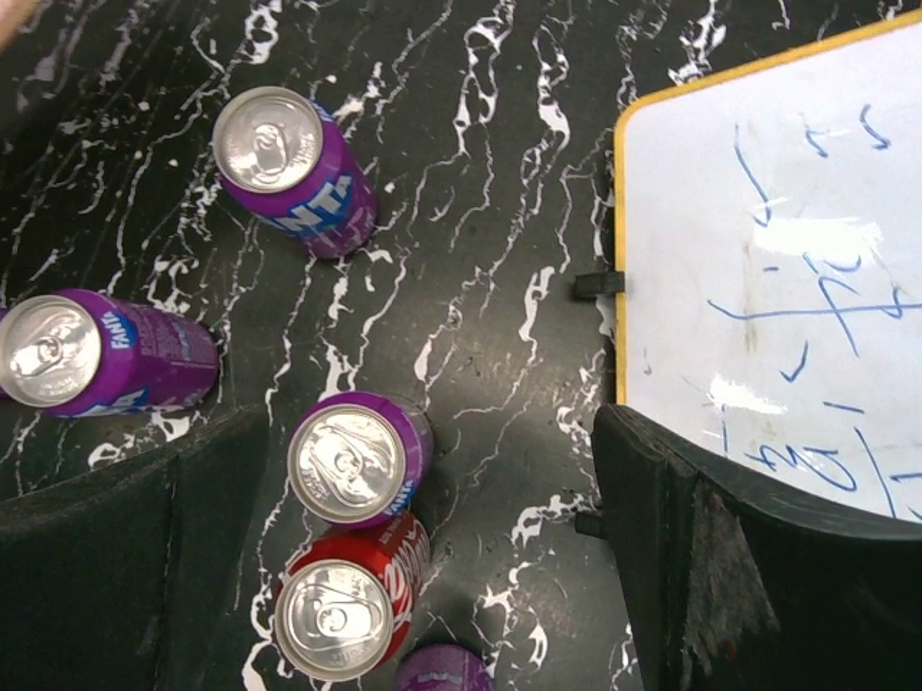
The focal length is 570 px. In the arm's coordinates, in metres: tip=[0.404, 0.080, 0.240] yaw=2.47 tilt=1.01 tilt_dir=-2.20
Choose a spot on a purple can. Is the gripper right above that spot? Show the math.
Purple can: pixel (285, 161)
Spot straight below the gripper: (467, 420)
Gap right in the image ~ -0.083 m
Gap up in the image ~ 0.123 m
Image right, in the arm's axes = (cos(yaw), sin(yaw)) = (cos(2.47), sin(2.47)) = (-0.783, 0.622)
Image up, in the arm's axes = (-sin(yaw), cos(yaw)) = (-0.622, -0.783)
Move = gap right * image right + gap up * image up = -0.083 * (-0.783, 0.622) + 0.123 * (-0.622, -0.783) = (-0.012, -0.148) m
New position = tip + move = (0.404, 0.080) + (-0.012, -0.148) = (0.392, -0.068) m
Length of the move = sqrt((-0.012)**2 + (-0.148)**2) = 0.148 m
Lined up (within 0.02 m)? 0.148 >= 0.02, so no
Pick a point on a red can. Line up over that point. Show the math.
Red can: pixel (350, 589)
Spot straight below the gripper: (467, 420)
Gap right in the image ~ -0.049 m
Gap up in the image ~ -0.076 m
Image right, in the arm's axes = (cos(yaw), sin(yaw)) = (cos(2.47), sin(2.47)) = (-0.783, 0.622)
Image up, in the arm's axes = (-sin(yaw), cos(yaw)) = (-0.622, -0.783)
Move = gap right * image right + gap up * image up = -0.049 * (-0.783, 0.622) + (-0.076) * (-0.622, -0.783) = (0.086, 0.029) m
New position = tip + move = (0.404, 0.080) + (0.086, 0.029) = (0.490, 0.109) m
Length of the move = sqrt(0.086**2 + 0.029**2) = 0.091 m
Lined up to begin with (within 0.02 m)? 0.091 >= 0.02, so no
